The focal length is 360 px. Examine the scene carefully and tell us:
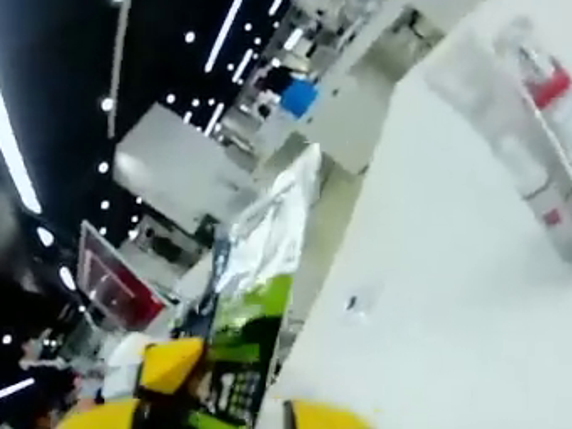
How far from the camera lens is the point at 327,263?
260.3 centimetres

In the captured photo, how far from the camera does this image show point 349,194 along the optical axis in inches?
122.59

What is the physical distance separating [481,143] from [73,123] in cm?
393.8

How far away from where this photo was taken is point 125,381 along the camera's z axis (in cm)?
19.4

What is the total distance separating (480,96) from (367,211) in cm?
48.2

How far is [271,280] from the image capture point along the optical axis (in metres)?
0.148

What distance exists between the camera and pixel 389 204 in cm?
61.3

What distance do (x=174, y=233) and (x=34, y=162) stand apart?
2.335 m

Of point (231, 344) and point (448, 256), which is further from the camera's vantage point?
point (448, 256)

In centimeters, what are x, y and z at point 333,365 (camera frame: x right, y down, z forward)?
(7.0, 19.6, 43.4)

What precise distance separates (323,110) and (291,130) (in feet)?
1.547

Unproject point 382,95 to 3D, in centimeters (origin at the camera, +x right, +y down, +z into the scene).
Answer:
(77.3, -91.9, 255.3)

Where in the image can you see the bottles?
(540, 142)

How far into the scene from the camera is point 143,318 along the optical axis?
2.227ft

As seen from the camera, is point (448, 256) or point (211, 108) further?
point (211, 108)

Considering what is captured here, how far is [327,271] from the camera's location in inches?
98.59

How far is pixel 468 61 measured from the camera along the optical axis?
0.669ft

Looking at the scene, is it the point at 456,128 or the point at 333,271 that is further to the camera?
the point at 333,271
